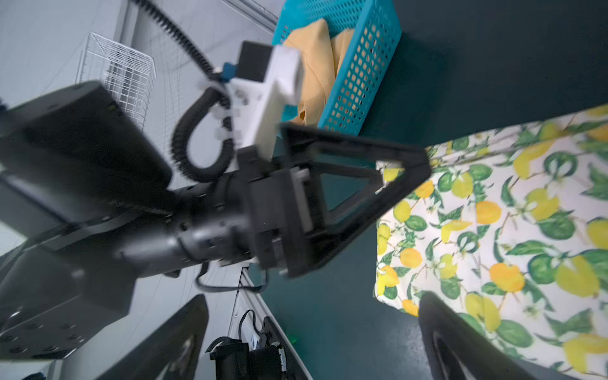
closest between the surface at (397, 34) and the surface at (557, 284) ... the surface at (557, 284)
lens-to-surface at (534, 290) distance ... 7.0 in
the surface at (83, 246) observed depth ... 5.1 in
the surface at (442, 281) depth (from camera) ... 9.1 in
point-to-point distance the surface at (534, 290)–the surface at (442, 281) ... 2.8 in
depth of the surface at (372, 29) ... 11.3 in
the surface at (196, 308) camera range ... 3.4 in
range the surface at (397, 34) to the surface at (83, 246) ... 16.4 in
